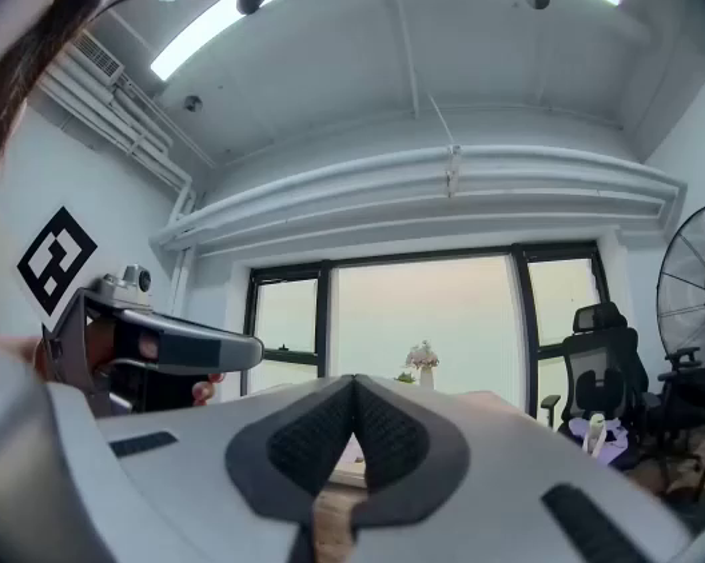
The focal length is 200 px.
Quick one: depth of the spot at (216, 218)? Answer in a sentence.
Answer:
Along the camera's viewing axis, the spot at (216, 218) is 150 centimetres out.
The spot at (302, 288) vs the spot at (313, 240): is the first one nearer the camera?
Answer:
no
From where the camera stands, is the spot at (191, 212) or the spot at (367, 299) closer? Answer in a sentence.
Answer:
Weighing the spot at (191, 212) against the spot at (367, 299) for camera distance, the nearer is the spot at (367, 299).
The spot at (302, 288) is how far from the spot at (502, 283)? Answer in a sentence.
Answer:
distance from the spot at (502, 283) to the spot at (302, 288) is roughly 183 centimetres
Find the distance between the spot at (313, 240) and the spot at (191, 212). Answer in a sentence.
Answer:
The segment joining the spot at (313, 240) and the spot at (191, 212) has a length of 187 centimetres.
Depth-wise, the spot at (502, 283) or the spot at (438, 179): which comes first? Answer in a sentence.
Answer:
Depth-wise, of the spot at (502, 283) and the spot at (438, 179), the nearer is the spot at (438, 179).
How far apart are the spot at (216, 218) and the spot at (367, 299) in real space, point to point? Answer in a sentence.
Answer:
Between the spot at (216, 218) and the spot at (367, 299), the distance is 150 centimetres.
